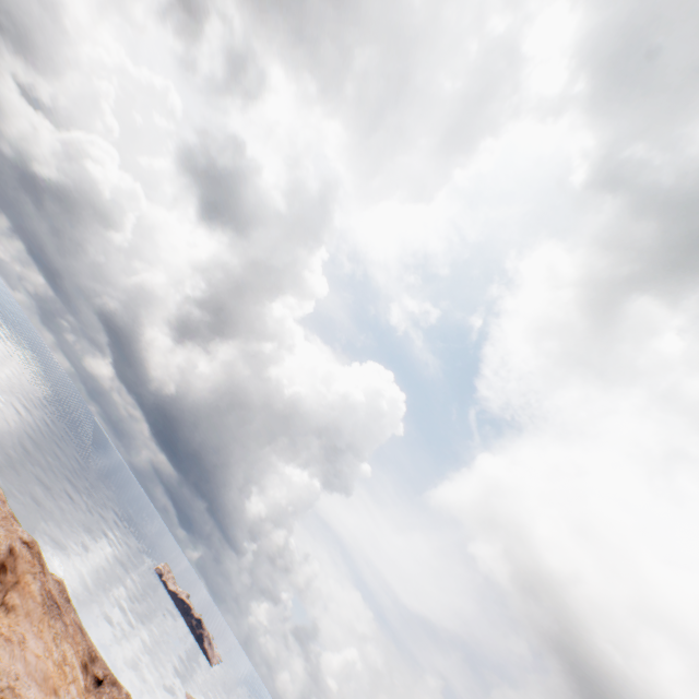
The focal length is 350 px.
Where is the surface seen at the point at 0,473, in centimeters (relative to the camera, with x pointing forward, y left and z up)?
(6456, 6446, -2290)

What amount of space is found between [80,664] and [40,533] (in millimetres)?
49910

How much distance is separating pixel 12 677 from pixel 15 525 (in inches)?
423

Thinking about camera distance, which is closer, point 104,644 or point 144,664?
point 104,644

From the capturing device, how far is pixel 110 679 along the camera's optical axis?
36375mm

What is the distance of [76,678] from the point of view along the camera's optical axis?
2762cm

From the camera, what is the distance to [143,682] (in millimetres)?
69812

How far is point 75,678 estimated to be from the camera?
2748cm

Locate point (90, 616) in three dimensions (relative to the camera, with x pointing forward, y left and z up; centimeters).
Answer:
(6462, 4796, -4938)

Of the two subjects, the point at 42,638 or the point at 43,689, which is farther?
the point at 42,638

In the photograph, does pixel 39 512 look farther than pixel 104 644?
Yes

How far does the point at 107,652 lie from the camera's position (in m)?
62.8

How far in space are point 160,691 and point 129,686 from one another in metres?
17.4

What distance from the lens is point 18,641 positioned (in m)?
22.7

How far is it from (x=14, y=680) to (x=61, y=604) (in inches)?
544

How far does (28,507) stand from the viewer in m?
67.5

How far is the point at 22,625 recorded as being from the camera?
24.1 meters

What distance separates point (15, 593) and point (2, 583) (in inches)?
57.7

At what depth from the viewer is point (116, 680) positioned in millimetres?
37125

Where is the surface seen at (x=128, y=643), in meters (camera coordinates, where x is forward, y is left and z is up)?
(74.00, 46.83, -62.32)

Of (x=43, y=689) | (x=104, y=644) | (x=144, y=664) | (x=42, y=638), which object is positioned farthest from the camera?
(x=144, y=664)

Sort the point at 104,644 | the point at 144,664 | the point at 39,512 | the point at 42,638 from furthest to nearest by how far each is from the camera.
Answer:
the point at 144,664
the point at 39,512
the point at 104,644
the point at 42,638

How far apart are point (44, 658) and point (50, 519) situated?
66947 mm
